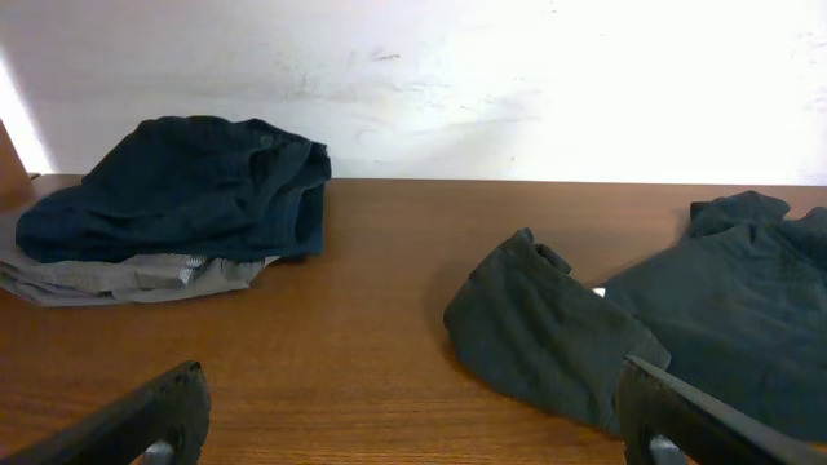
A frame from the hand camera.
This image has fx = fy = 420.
How big is the gap between the gripper tips and the garment at <725, 295>? Give it in cm. Digits only.
=> 38.0
What about the cloth at <234, 169>, within 70 centimeters of the jaw tips? Yes or no?
=> Yes.
